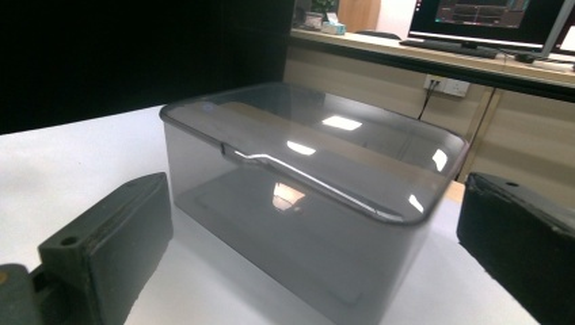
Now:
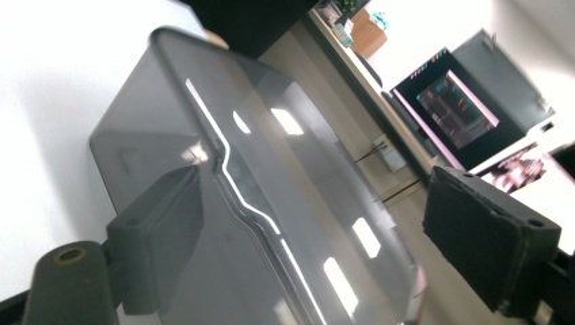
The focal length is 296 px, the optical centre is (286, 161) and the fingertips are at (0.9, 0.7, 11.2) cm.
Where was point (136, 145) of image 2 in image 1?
[205, 191]
